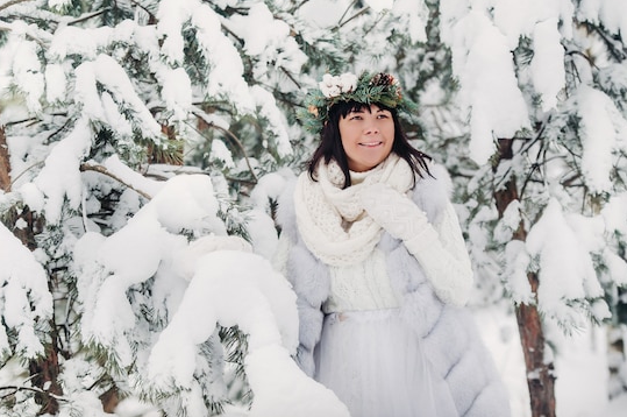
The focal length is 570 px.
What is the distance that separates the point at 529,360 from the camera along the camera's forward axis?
5076 millimetres

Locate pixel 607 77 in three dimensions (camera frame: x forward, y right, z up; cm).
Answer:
(400, 211, 94)

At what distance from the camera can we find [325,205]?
2562 mm

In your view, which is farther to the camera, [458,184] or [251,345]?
[458,184]

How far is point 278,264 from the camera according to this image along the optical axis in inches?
105

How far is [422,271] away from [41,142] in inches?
85.8

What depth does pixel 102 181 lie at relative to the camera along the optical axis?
2878 mm

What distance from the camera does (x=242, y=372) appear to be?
2083mm

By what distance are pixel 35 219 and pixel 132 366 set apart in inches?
37.7

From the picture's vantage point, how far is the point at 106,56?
2387 millimetres

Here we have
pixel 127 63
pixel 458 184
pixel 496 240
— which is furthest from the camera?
pixel 458 184

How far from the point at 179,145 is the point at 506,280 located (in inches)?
103

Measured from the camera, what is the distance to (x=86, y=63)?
2.32m

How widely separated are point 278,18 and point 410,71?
7.32 feet

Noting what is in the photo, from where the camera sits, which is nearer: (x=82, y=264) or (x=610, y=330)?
(x=82, y=264)

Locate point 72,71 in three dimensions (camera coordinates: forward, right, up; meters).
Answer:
(2.50, -1.06, 0.60)

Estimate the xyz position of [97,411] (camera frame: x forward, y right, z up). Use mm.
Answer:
(2387, -901, -846)

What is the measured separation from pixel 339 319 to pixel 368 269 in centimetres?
27

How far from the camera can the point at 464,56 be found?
11.3 feet

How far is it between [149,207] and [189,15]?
97 cm

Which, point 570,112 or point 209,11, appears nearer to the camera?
point 209,11

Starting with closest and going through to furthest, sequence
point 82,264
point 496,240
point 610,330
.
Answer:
point 82,264
point 496,240
point 610,330

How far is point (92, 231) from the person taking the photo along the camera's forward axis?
253 cm
